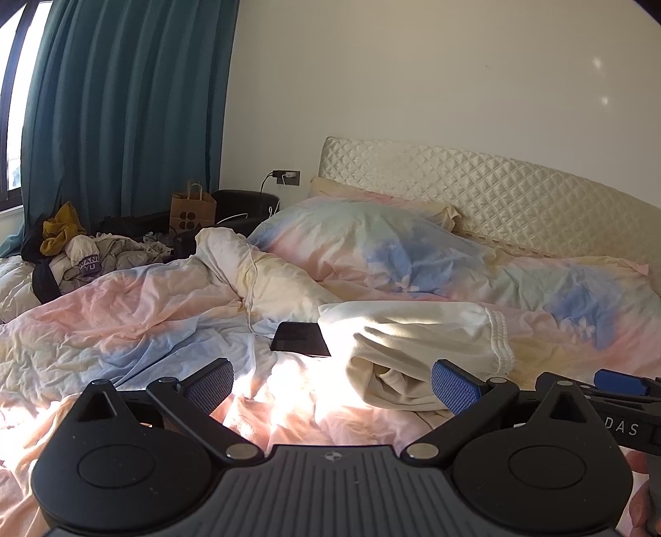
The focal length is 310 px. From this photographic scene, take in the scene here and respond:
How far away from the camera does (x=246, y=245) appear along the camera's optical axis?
34.17 inches

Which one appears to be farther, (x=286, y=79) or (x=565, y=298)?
(x=286, y=79)

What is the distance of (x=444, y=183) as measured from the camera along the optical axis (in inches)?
45.33

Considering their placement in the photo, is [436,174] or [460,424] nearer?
[460,424]

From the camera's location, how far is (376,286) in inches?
32.23

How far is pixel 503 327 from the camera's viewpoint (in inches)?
19.53

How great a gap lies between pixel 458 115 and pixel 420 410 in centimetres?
121.5

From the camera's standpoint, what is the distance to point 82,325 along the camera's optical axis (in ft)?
1.657

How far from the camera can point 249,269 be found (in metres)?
0.766

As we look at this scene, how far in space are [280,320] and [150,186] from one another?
5.036 ft

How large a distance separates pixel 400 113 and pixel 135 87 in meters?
1.513

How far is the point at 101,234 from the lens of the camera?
116.0 cm

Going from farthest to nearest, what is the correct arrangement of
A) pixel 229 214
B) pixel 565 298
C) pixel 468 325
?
pixel 229 214, pixel 565 298, pixel 468 325

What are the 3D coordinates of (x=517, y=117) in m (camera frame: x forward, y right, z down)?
(0.975, 0.758, -0.712)

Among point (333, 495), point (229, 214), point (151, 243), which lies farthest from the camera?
point (229, 214)

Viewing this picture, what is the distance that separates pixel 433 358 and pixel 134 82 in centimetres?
200.8

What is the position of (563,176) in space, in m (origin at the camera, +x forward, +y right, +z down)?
(0.923, 0.912, -0.448)

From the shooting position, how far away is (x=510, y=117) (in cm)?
99.1

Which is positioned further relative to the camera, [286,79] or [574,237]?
[286,79]

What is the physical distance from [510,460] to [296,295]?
2.019ft

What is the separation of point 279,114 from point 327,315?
150.7 centimetres

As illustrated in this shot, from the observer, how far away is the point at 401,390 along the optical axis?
44.9cm

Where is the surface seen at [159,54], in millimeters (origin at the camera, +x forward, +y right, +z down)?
(1235, -1086, -1440)
